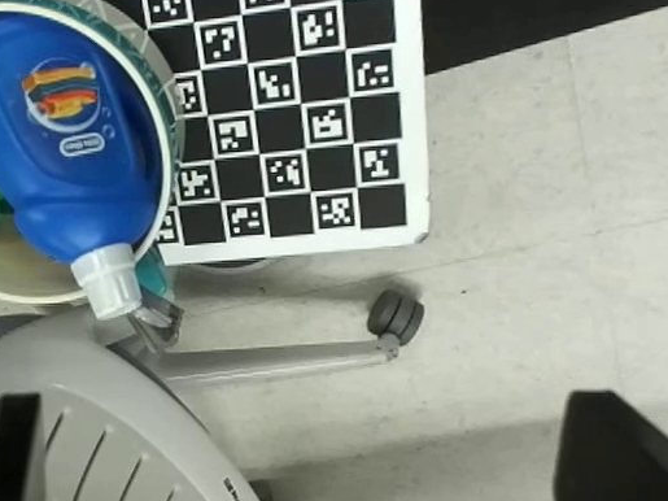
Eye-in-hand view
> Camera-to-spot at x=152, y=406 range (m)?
Around 0.75 meters.
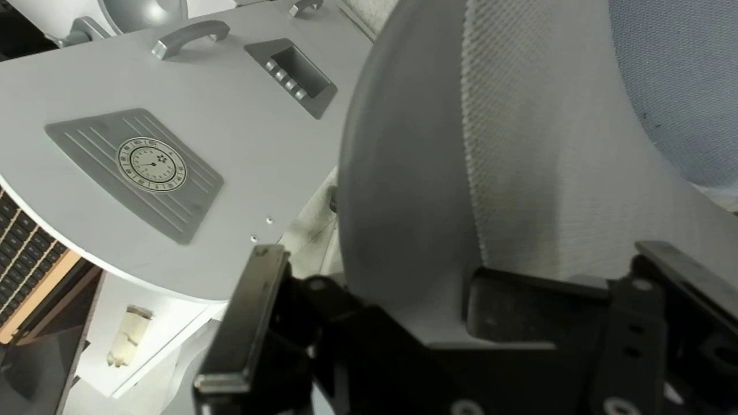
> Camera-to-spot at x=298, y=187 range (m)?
Around 0.49 meters.
